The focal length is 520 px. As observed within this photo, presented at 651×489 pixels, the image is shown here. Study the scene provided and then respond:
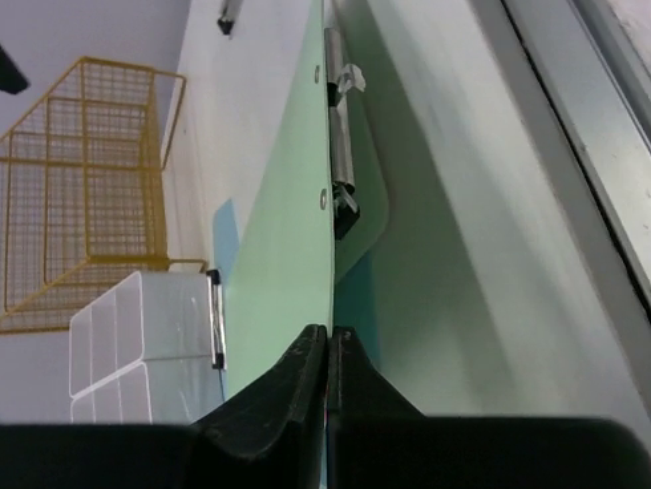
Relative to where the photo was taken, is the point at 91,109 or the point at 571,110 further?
the point at 91,109

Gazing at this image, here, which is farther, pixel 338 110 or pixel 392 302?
pixel 392 302

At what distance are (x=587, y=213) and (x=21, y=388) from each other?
29.26 inches

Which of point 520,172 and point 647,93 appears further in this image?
point 520,172

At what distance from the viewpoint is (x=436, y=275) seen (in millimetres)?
205

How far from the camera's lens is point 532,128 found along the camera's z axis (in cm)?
16.4

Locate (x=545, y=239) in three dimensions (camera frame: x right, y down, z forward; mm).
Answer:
(67, -1, 156)

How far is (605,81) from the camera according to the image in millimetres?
147

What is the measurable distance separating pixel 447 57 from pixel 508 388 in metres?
0.125

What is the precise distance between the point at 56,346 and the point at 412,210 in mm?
668

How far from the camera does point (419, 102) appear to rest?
0.714ft

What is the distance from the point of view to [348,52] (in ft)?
0.900

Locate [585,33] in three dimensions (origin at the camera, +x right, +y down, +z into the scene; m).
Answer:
(0.078, -0.063, 0.155)

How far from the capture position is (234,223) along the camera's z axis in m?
0.465

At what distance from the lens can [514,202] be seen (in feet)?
0.552

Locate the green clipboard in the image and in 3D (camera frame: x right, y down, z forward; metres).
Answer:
[279,219], at (-0.030, -0.016, 0.350)

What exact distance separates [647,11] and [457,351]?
121mm

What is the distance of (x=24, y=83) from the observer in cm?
34.3
